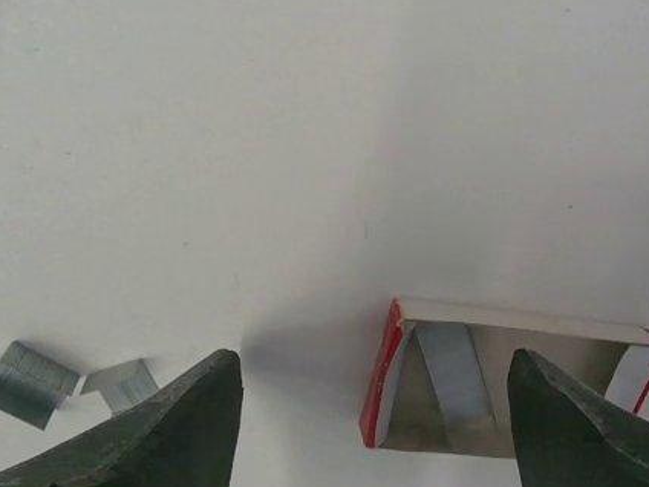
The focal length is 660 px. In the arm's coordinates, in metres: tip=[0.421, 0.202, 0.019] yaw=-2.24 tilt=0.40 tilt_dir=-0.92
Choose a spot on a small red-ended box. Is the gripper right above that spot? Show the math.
Small red-ended box: at (437, 409)
Spot straight below the gripper: (370, 343)
Offset right in the picture ≈ 0.017 m
Offset up in the picture ≈ -0.023 m
Picture right, in the arm's axes = (cos(yaw), sin(yaw)) = (cos(-2.24), sin(-2.24)) = (-0.620, -0.784)
Picture up, in the arm's axes = (-sin(yaw), cos(yaw)) = (0.784, -0.620)
Move = offset right · picture right + offset up · picture up = 0.017 · (-0.620, -0.784) + (-0.023) · (0.784, -0.620) = (-0.029, 0.001) m
Target = tip + move = (0.421, 0.202) + (-0.029, 0.001) = (0.392, 0.203) m
Length of the move = √((-0.029)² + 0.001²) = 0.029 m
Lined up (within 0.02 m)? 0.029 ≥ 0.02, so no
